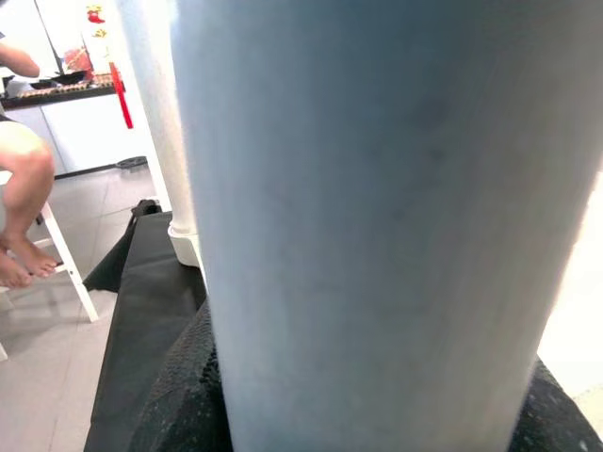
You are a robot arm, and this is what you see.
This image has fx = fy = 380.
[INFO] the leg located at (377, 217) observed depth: 4.6 centimeters
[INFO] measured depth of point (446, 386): 5.6 centimeters
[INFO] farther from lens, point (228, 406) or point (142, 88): Point (142, 88)
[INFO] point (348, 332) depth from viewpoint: 5.2 centimeters
